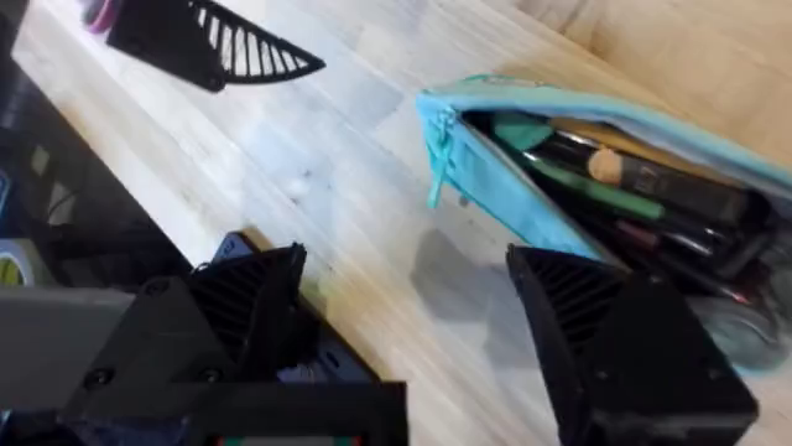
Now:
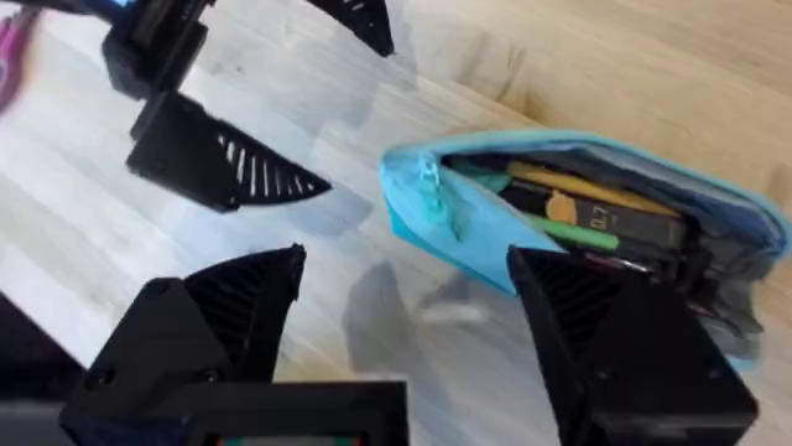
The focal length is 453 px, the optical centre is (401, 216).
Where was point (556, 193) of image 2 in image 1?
[603, 148]
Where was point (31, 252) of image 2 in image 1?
[140, 153]
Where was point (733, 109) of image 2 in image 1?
out of view
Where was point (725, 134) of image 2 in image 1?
out of view
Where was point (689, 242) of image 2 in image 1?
[748, 219]
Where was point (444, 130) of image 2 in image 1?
[498, 64]
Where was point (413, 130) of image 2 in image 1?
[465, 62]
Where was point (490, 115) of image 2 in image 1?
[550, 49]
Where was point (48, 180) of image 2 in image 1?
[149, 91]
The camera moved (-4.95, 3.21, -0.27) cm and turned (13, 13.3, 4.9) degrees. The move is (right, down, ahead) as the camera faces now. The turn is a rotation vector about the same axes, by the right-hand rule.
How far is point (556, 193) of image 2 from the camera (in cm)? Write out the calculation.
Match in image 1: (603, 148)
Lens distortion: small
Corrected for the turn = (603, 148) rotated by (-13, -13.3, -4.9) degrees = (483, 241)
Disparity in x = 483 - 556 = -73 px
Pixels from centre = 483 - 401 = 82 px
Depth = (focal length * move right - pixels from centre * move ahead) / disparity = (453 * (-4.95) - 82 * (-0.27)) / (-73) = (-2242.35 - (-22.14)) / (-73) = -2220.21 / (-73) = 30.4 cm
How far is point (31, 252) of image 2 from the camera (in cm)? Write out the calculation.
Match in image 1: (140, 153)
Lens distortion: small
Corrected for the turn = (140, 153) rotated by (-13, -13.3, -4.9) degrees = (-26, 286)
Disparity in x = -26 - 31 = -57 px
Pixels from centre = -26 - 401 = -427 px
Depth = (focal length * move right - pixels from centre * move ahead) / disparity = (453 * (-4.95) - (-427) * (-0.27)) / (-57) = (-2242.35 - 115.29) / (-57) = -2357.64 / (-57) = 41.4 cm
